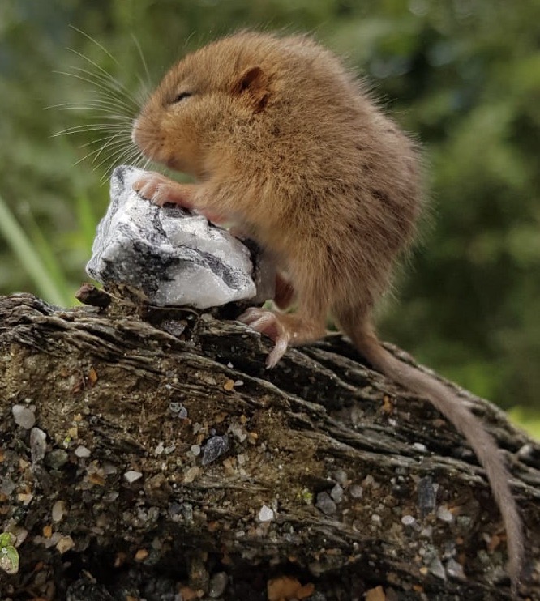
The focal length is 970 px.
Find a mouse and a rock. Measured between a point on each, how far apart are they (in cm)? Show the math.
Mouse: at (306, 201), depth ≈ 17.0 cm
Rock: at (172, 253), depth ≈ 15.3 cm
Difference across the image ≈ 2.4 cm
Depth difference = 17.0 - 15.3 = 1.7 cm
Straight-line distance = sqrt(difference across the image^2 + depth difference^2) = sqrt(2.4^2 + 1.7^2) = 2.9 cm
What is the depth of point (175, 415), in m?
0.151
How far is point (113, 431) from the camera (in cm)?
14.7
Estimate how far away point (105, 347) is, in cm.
14.8
